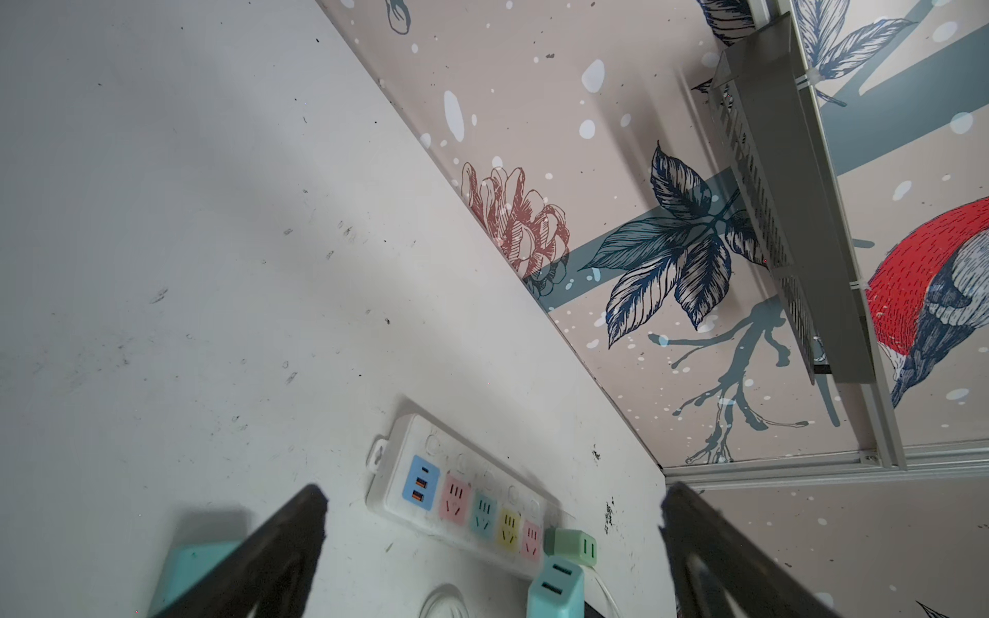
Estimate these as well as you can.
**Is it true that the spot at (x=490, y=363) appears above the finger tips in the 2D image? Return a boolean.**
True

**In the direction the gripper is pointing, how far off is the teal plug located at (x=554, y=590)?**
5.4 cm

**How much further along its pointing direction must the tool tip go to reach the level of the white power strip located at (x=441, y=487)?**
15.4 cm

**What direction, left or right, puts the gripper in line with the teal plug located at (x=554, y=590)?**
Right

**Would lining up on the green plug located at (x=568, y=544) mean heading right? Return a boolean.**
True

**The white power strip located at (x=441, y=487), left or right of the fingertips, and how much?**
Left 4.5 cm

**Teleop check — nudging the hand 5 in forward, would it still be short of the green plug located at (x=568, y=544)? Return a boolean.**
True

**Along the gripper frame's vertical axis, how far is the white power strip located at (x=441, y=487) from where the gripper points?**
Down 20.0 cm

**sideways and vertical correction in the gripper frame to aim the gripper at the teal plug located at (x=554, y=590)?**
Right 4.0 cm; down 15.6 cm

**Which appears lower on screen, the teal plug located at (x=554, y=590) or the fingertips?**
The teal plug located at (x=554, y=590)

